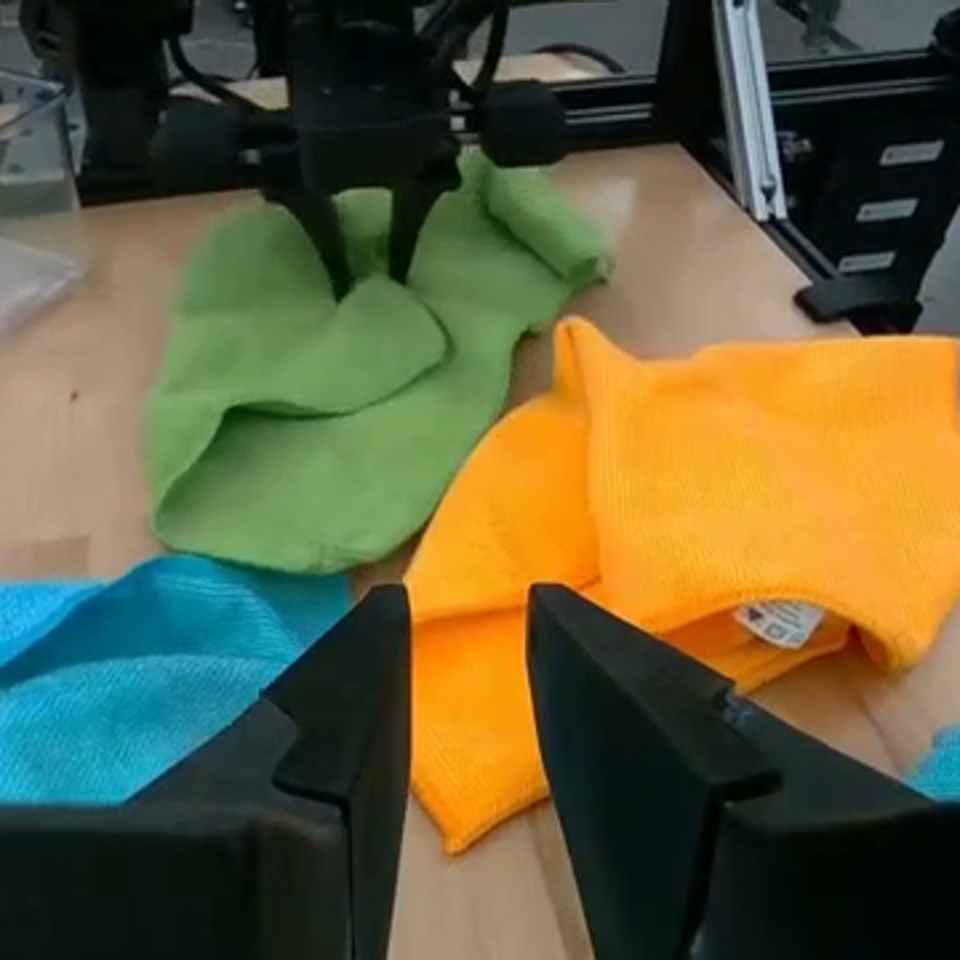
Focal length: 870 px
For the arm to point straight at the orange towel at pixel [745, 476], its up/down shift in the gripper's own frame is 43 mm down.
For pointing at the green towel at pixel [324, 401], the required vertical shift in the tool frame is down.
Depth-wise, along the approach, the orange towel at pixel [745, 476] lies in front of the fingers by 189 mm.
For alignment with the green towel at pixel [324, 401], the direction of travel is left.
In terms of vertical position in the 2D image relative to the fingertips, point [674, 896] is further down.
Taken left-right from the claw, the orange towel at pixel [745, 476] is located 114 mm to the right.
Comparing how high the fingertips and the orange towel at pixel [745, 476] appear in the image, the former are lower.
